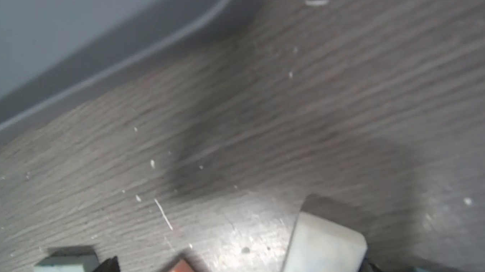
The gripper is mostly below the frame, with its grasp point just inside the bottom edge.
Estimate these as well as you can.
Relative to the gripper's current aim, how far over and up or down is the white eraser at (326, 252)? Roughly 3.1 cm right and 0.8 cm up.
